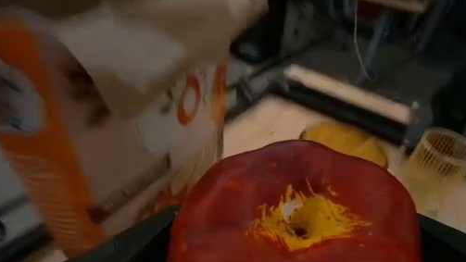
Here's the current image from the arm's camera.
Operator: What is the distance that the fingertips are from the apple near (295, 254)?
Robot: about 1.7 in
